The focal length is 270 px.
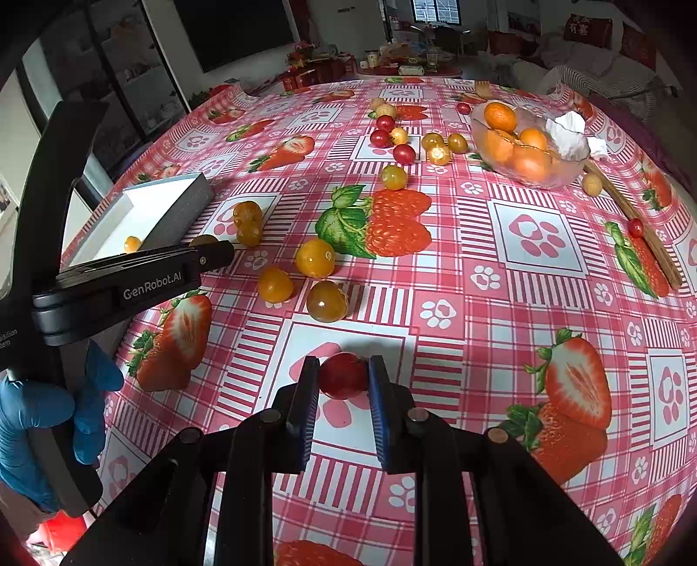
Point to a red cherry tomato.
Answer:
(343,379)

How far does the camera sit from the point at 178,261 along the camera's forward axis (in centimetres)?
9.6

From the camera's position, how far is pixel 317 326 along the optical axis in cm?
15.0

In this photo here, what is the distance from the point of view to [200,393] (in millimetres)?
139

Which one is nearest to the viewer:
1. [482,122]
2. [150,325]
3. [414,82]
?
[150,325]

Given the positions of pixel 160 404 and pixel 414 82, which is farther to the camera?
pixel 414 82

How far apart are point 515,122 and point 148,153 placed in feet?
1.78

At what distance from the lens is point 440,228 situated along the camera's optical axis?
173 mm

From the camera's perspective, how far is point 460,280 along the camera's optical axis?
0.484ft

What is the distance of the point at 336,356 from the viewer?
12.3 cm

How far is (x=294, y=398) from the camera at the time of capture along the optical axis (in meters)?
0.09

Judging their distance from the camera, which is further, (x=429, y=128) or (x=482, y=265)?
(x=429, y=128)

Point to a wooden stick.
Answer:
(652,243)

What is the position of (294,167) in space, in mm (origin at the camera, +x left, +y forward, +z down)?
(50, 257, -137)

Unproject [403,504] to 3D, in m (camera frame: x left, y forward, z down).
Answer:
(-0.028, 0.091, 0.093)

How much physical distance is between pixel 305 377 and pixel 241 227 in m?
0.14

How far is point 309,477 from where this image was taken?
0.10 metres

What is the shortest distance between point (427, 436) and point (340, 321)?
0.09m

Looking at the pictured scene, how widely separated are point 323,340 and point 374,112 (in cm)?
34.9
